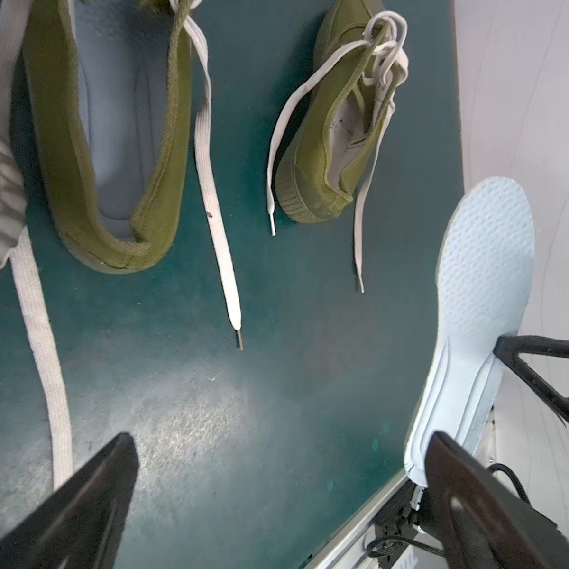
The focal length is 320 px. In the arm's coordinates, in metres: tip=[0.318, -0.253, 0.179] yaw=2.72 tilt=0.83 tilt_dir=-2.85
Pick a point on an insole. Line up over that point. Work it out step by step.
Insole: pixel (120, 36)
Where the gripper would land: (129, 360)
Offset right in the image ≈ -0.010 m
Offset up in the image ≈ 0.210 m
Image right, in the arm's axes = (cos(yaw), sin(yaw)) = (cos(2.72), sin(2.72)) = (-0.912, 0.409)
Image up, in the arm's axes = (-sin(yaw), cos(yaw)) = (-0.409, -0.912)
Move = offset right × image right + offset up × image up = -0.010 × (-0.912, 0.409) + 0.210 × (-0.409, -0.912) = (-0.077, -0.196) m
Goal = tip + move = (0.318, -0.253) + (-0.077, -0.196) = (0.241, -0.449) m
Length of the move = √((-0.077)² + (-0.196)²) = 0.211 m
Lined up already (within 0.02 m)? 0.211 ≥ 0.02, so no
